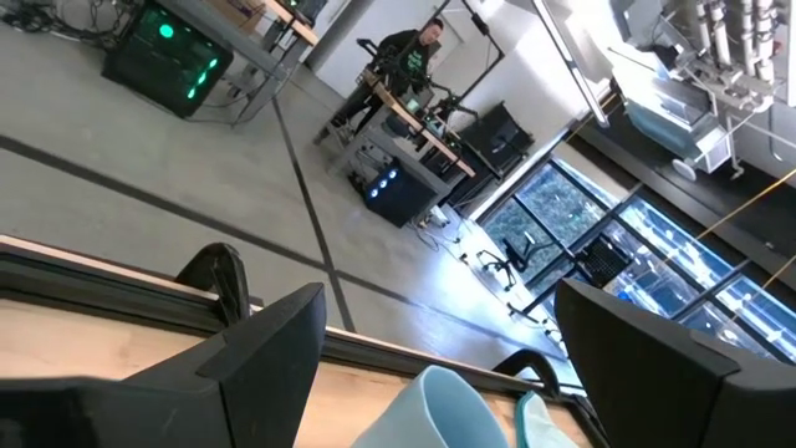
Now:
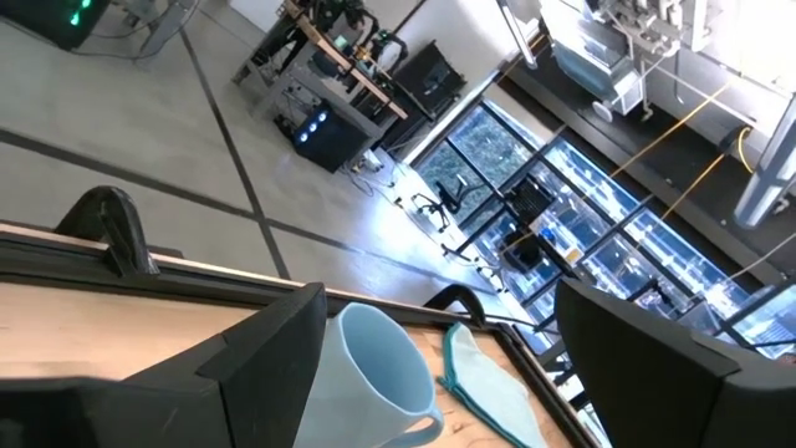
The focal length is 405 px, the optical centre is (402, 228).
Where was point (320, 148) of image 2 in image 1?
[389, 203]
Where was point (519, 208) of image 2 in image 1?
[592, 269]
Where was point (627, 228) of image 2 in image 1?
[719, 296]
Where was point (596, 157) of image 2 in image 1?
[678, 217]
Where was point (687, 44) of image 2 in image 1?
[781, 99]
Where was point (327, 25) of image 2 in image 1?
[401, 90]
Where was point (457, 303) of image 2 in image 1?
[528, 369]
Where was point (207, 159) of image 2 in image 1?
[285, 212]
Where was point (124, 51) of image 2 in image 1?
[226, 118]
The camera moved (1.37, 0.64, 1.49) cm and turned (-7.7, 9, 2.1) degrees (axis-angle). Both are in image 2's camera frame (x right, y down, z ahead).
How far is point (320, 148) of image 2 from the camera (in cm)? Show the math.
In image 1: (389, 203)
Lens distortion: small
Without the rotation = (389, 203) rotated by (7.7, -9, -2.1) degrees = (322, 148)
Shift in x = 322 - 320 = 2 px, too small to triangulate
Depth by eye ~ 366.9 cm
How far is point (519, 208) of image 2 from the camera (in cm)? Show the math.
In image 1: (592, 269)
Lens distortion: small
Without the rotation = (592, 269) rotated by (7.7, -9, -2.1) degrees = (519, 208)
Shift in x = 519 - 519 = 0 px, too small to triangulate
Depth by eye ~ 458.4 cm
